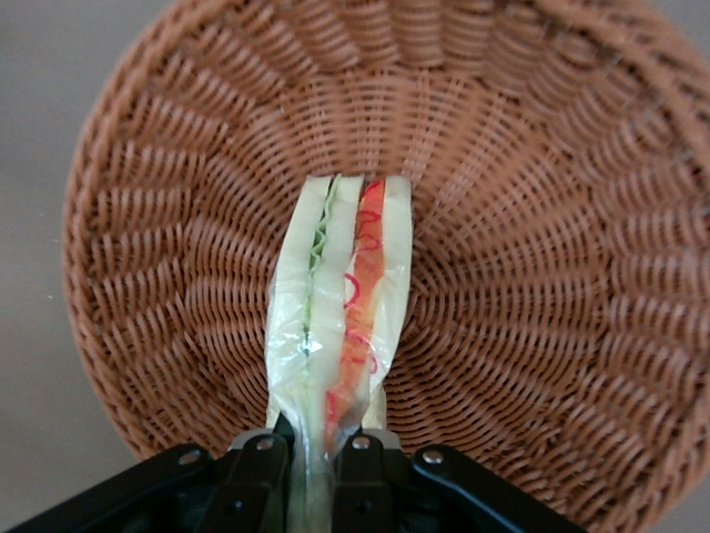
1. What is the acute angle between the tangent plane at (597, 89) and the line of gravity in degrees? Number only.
30
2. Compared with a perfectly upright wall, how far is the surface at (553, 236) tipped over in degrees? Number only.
72
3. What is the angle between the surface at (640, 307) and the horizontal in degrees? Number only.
68
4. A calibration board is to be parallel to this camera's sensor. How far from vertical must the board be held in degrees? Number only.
73
